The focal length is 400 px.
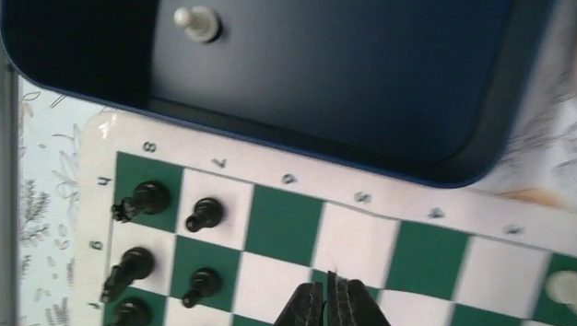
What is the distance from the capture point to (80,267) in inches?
9.10

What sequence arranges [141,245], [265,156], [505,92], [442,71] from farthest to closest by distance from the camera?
[141,245] > [265,156] > [442,71] > [505,92]

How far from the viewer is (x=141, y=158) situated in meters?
0.212

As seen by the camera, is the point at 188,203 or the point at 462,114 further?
the point at 188,203

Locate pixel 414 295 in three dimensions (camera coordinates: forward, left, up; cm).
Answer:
(19.4, -6.4, -6.7)

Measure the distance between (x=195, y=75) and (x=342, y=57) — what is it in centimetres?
7.2

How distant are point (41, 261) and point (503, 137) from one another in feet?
0.810

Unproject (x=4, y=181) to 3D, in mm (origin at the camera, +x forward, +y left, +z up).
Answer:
(232, 156, -10)

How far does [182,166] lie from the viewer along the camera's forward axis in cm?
20.8

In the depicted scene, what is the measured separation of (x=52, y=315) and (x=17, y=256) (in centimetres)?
3.9

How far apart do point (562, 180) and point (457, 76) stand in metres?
0.069

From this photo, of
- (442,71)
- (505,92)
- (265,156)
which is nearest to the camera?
(505,92)

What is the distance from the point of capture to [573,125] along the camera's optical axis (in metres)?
0.167

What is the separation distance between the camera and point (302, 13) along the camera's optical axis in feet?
0.597

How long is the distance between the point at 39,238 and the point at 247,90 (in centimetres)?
14.8

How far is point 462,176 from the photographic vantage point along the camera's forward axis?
0.136m

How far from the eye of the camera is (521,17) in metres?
0.149

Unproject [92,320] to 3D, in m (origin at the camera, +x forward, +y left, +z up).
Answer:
(0.236, 0.111, -0.090)

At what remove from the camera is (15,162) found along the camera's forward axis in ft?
0.751

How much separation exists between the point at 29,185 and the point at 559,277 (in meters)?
0.280

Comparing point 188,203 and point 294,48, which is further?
point 188,203

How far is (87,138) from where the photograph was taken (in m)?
0.216

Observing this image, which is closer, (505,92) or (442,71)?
(505,92)
